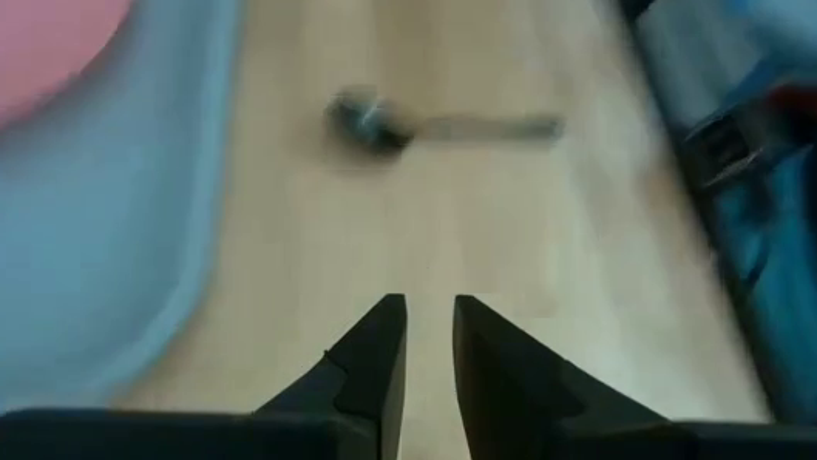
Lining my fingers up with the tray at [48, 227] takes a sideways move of 0.146 m to the left.
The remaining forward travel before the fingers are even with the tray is 0.094 m.
